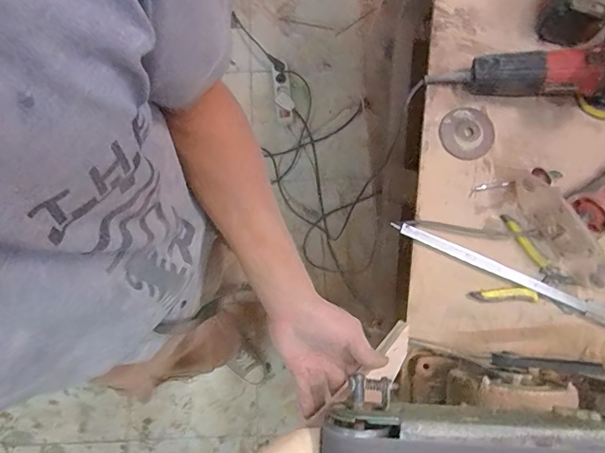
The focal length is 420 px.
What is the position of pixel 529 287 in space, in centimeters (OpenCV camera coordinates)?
(34.7, 9.3, 63.5)

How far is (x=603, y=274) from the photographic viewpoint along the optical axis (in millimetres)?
594

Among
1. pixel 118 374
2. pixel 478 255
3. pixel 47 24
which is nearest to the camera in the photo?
pixel 47 24

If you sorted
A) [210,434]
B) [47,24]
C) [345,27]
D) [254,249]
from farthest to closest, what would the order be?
[345,27] → [210,434] → [254,249] → [47,24]

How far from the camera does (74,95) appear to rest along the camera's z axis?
0.193 m

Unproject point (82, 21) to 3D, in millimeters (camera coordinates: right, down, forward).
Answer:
(-95, -89, 180)

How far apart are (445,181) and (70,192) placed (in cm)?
57.5

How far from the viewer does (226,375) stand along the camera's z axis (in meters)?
1.247

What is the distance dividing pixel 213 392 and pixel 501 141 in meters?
1.039

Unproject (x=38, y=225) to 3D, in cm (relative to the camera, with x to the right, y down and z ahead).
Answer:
(-13.7, -0.1, 21.6)

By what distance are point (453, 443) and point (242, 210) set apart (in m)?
0.282

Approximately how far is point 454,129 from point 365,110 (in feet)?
2.427

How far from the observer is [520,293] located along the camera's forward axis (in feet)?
2.083

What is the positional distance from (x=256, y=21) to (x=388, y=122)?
23.16 inches

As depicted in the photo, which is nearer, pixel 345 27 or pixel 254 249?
pixel 254 249

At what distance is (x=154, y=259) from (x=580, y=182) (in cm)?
64.8

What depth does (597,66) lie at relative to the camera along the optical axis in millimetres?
605

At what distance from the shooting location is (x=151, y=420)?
1.309 meters

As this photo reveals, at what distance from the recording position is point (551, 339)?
0.630 m

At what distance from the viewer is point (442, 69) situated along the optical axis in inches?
27.60

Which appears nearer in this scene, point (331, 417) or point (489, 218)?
point (331, 417)

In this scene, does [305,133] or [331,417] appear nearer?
[331,417]

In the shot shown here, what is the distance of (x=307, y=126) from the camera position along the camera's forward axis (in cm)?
139.0
